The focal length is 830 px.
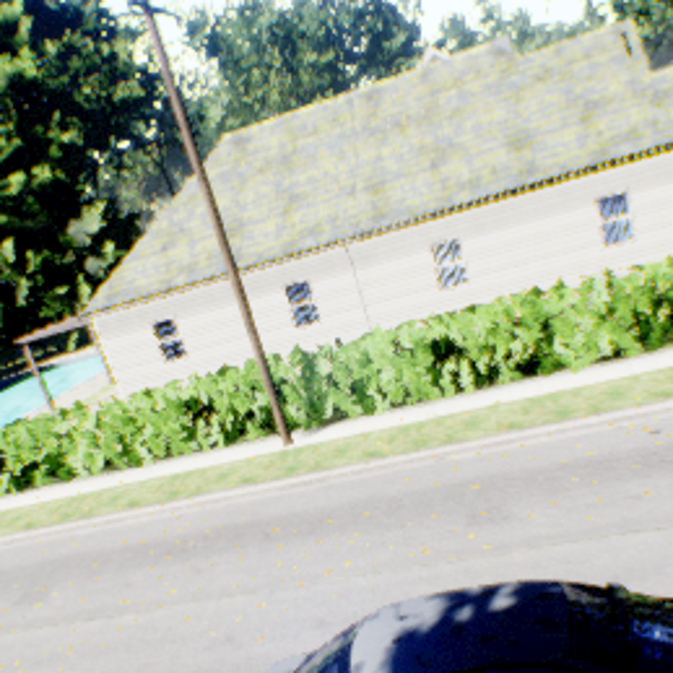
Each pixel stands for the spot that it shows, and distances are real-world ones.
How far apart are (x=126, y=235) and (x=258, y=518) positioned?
45.2 metres

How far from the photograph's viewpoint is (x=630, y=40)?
123ft

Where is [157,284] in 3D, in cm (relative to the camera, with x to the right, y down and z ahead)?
(-615, -161, 2914)

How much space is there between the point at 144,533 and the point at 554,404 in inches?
324

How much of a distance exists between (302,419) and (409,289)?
9.58 meters

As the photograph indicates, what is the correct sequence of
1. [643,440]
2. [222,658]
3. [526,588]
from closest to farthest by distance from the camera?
1. [526,588]
2. [222,658]
3. [643,440]

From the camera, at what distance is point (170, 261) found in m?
29.6

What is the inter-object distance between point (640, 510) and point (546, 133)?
1808 centimetres

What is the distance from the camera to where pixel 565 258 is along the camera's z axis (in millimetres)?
26175

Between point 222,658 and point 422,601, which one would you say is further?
point 222,658

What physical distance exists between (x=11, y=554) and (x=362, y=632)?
1245cm

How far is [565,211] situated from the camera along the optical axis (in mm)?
25900

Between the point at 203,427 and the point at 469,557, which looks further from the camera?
the point at 203,427

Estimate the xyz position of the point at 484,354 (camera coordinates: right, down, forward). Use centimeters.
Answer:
(315, 47, 1793)

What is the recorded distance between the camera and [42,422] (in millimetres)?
20559

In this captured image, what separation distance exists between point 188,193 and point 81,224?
25.8 meters

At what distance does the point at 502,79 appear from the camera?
28.9 metres

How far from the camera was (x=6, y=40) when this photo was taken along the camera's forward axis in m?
53.9

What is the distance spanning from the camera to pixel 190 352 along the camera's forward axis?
29.4 meters

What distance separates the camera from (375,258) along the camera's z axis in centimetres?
2737

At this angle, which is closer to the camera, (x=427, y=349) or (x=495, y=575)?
(x=495, y=575)

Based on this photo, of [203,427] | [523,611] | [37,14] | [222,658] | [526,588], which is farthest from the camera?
[37,14]

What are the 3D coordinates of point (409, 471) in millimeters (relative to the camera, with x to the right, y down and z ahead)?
(1307, 2473, 14782)
